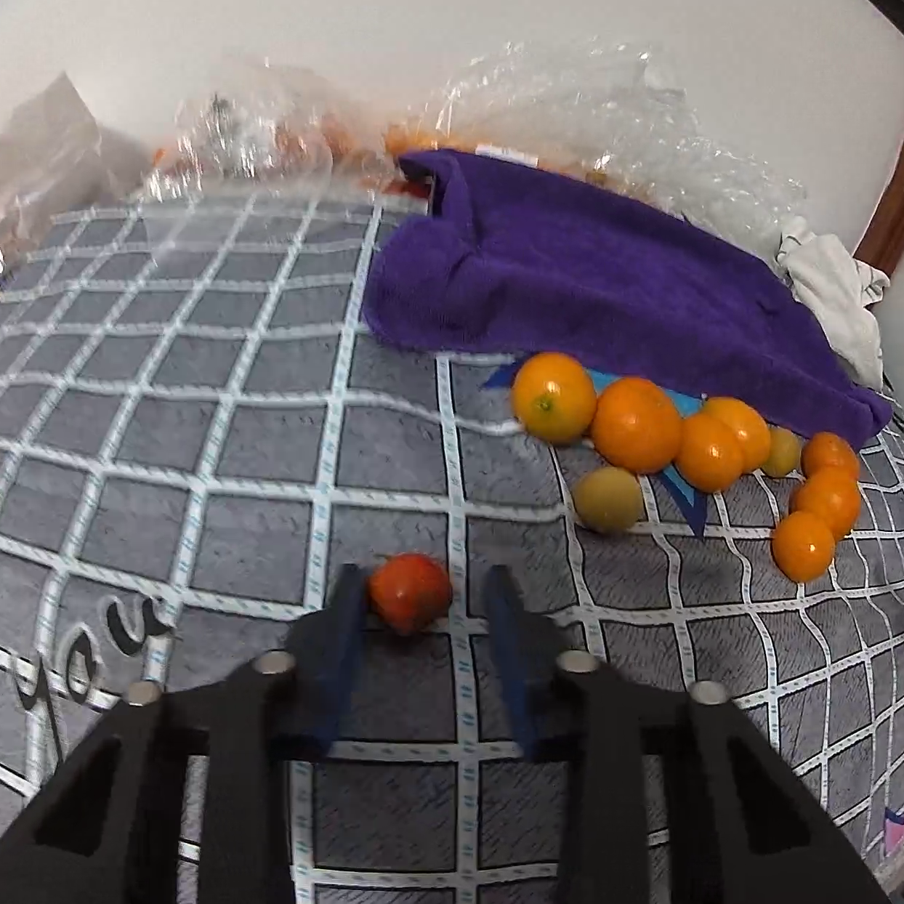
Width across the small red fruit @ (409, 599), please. 2.1 cm
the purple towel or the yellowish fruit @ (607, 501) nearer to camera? the yellowish fruit
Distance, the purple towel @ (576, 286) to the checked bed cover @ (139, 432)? 18.8 cm
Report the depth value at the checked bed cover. 14.1 cm
